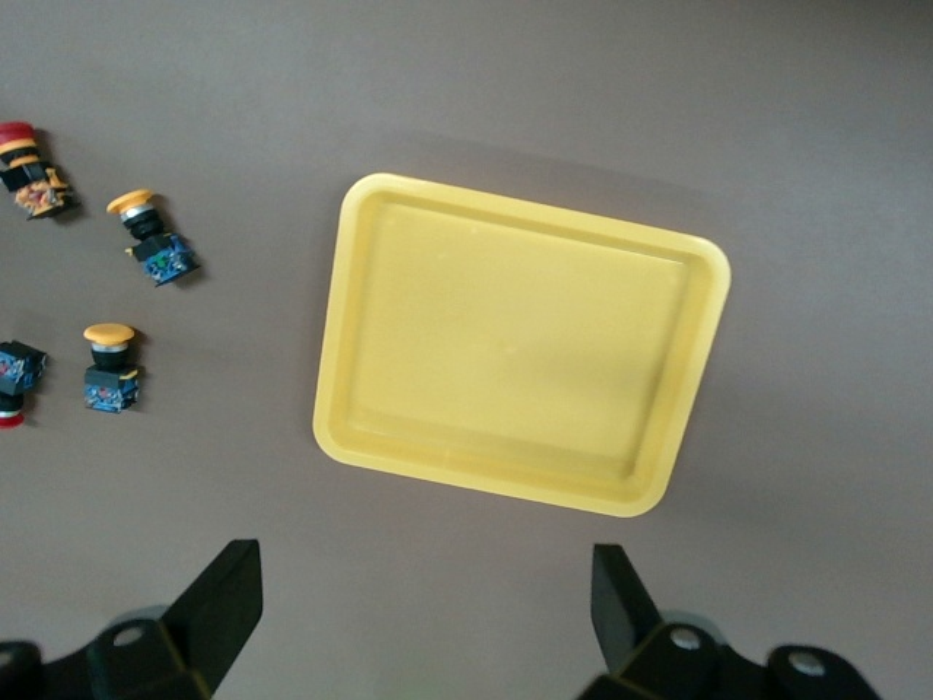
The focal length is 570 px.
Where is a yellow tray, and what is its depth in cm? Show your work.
Location: (516, 346)
Edges: (328, 311), (697, 385)
Span in the image = sqrt((697 - 328)**2 + (385 - 311)**2) = 376 px
Actual span ~ 33.3 cm
Distance from the camera = focal length * actual span / span in the image = 570 * 33.3 / 376 = 50.5 cm
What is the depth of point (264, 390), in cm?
54.5
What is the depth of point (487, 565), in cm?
58.0
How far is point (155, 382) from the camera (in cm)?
54.7
